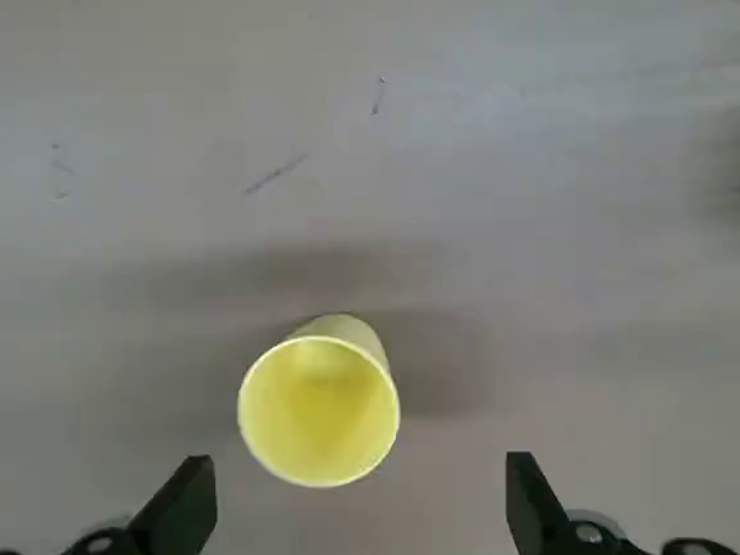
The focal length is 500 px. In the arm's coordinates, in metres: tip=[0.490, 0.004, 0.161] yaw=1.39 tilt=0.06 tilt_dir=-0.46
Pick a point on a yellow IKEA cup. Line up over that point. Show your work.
Yellow IKEA cup: at (320, 408)
Going straight down, the gripper lands at: (378, 361)
Error right in the image ~ -0.037 m
Error up in the image ~ -0.043 m
Image right, in the arm's axes = (cos(yaw), sin(yaw)) = (cos(1.39), sin(1.39)) = (0.180, 0.984)
Image up, in the arm's axes = (-sin(yaw), cos(yaw)) = (-0.984, 0.180)
Move = error right * image right + error up * image up = -0.037 * (0.180, 0.984) + (-0.043) * (-0.984, 0.180) = (0.036, -0.044) m
New position = tip + move = (0.490, 0.004) + (0.036, -0.044) = (0.526, -0.040) m
Distance to move = sqrt(0.036**2 + (-0.044)**2) = 0.057 m
Already lined up (within 0.02 m)? 0.057 >= 0.02, so no
